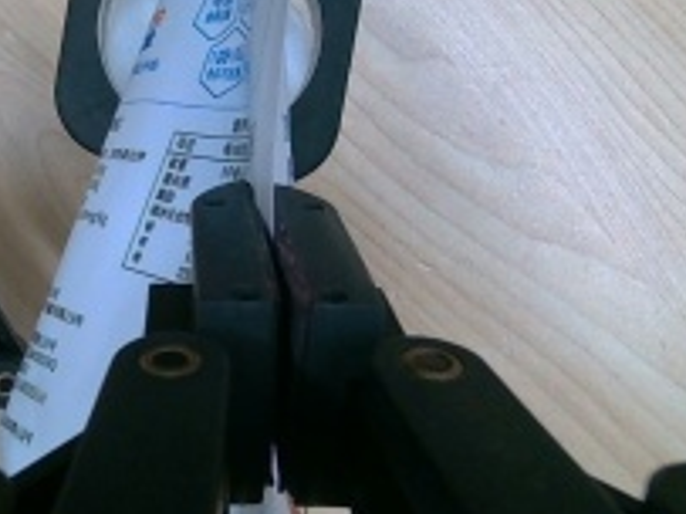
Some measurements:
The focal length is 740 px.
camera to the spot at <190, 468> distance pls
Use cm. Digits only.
6.0
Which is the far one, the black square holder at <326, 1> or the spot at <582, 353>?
spot at <582, 353>
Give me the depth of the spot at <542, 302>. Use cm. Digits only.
28.8
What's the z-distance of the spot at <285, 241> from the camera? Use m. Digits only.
0.095
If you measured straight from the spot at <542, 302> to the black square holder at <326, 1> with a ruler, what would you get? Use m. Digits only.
0.151
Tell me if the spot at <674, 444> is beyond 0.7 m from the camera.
no
